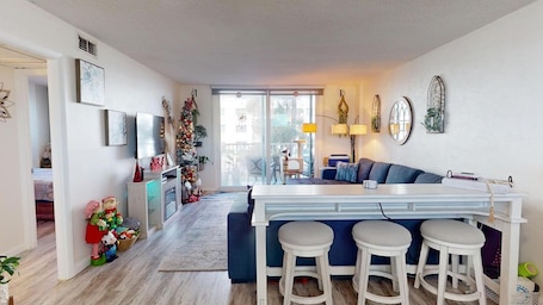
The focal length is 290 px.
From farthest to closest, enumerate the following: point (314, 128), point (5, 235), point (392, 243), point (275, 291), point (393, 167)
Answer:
1. point (314, 128)
2. point (393, 167)
3. point (5, 235)
4. point (275, 291)
5. point (392, 243)

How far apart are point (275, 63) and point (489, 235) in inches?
126

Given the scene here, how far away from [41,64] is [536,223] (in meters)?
4.91

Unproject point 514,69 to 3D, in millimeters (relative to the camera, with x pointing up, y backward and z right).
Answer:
(704, -2465, 2064)

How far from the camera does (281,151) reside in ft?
21.6

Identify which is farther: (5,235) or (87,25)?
(5,235)

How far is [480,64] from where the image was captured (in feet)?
9.40

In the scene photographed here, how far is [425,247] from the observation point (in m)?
2.36

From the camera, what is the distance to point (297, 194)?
6.94ft

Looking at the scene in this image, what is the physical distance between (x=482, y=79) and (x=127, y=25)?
3.44 metres

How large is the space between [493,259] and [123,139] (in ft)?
13.6

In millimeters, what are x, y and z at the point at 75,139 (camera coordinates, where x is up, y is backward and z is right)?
(123, -2833, -1907)

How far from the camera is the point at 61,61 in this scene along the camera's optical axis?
2.66 metres

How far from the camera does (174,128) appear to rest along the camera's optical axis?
6168 mm

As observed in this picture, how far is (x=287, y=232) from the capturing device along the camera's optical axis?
218 cm

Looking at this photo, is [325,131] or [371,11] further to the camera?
[325,131]

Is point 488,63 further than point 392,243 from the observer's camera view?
Yes

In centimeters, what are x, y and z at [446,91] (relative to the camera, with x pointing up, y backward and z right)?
(72, -340, 205)

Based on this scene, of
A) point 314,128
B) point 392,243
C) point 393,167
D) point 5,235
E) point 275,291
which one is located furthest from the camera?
point 314,128

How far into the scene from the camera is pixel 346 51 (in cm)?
363

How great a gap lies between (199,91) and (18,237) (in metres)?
4.04

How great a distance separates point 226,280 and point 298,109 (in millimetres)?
4525

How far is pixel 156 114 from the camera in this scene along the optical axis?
494 cm
